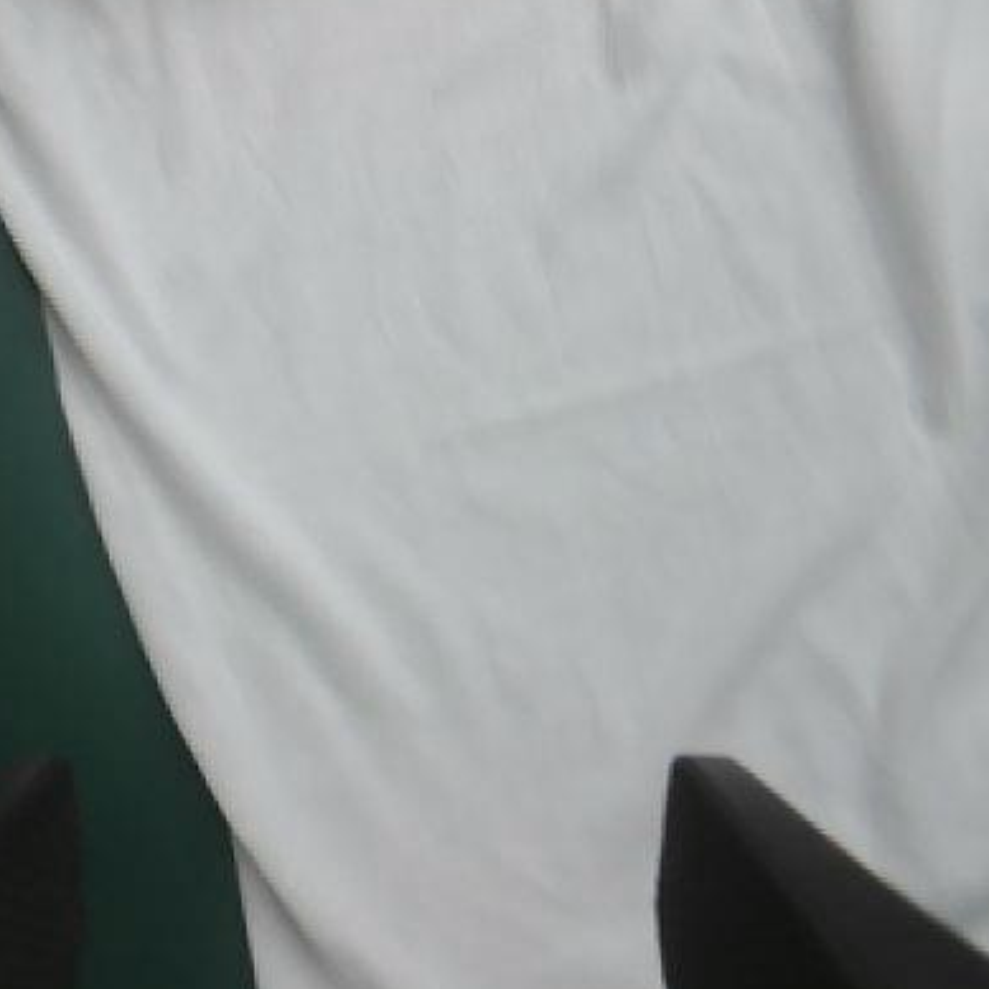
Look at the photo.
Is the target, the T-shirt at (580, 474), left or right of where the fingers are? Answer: right
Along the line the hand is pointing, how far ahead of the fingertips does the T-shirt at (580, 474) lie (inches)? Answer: around 9.6 inches
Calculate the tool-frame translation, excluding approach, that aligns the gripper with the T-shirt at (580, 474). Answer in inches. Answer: right: 2.4 inches, then down: 1.8 inches
